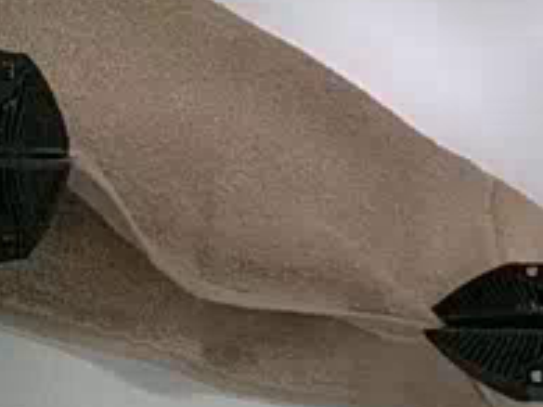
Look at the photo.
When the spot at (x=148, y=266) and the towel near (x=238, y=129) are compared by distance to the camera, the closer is the spot at (x=148, y=266).
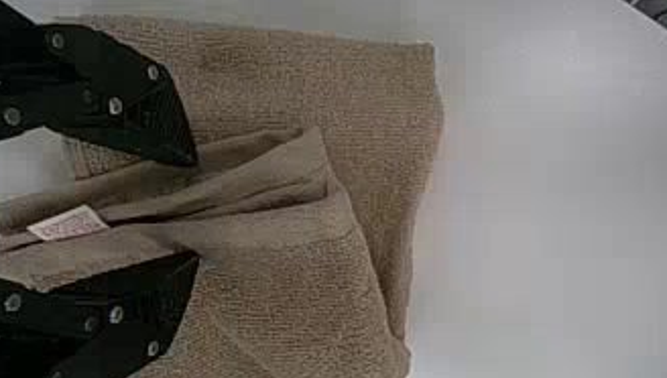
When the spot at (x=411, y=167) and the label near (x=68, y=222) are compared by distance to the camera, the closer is the label near (x=68, y=222).
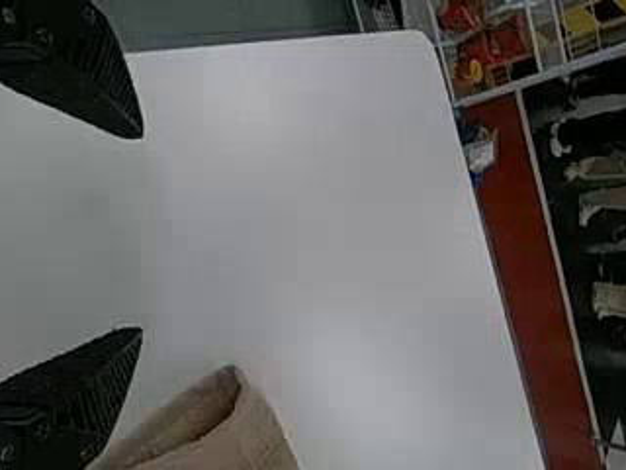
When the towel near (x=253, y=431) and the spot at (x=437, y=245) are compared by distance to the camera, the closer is the towel near (x=253, y=431).
